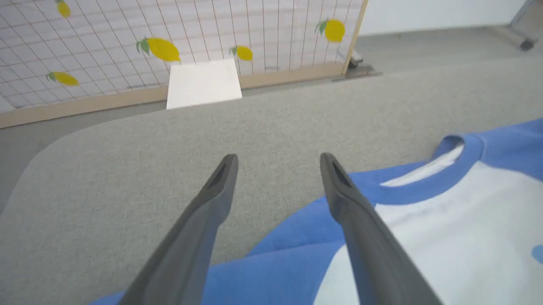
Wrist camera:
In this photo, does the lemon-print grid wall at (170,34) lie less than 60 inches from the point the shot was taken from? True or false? true
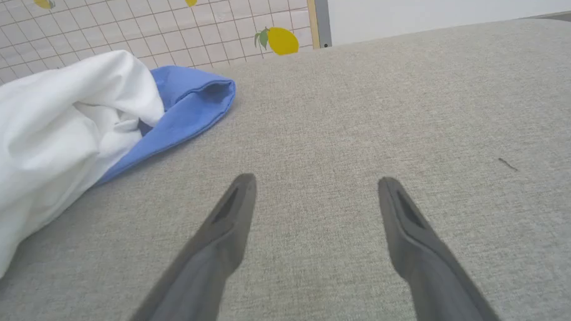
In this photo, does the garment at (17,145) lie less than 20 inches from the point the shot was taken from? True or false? true
